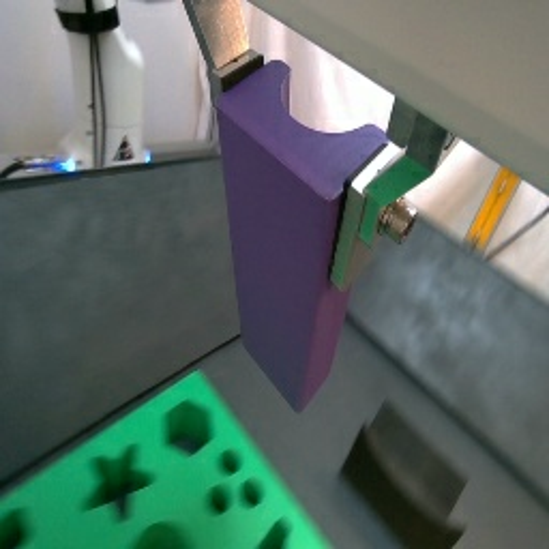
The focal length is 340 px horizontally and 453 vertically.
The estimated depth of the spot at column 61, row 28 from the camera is 30.1 in.
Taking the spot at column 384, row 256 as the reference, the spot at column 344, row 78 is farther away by 4.9 in.
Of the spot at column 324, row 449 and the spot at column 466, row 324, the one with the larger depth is the spot at column 466, row 324.
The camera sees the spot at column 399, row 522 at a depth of 14.7 in.
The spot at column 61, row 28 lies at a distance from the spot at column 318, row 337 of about 35.4 in.
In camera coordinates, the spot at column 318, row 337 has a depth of 6.5 in.
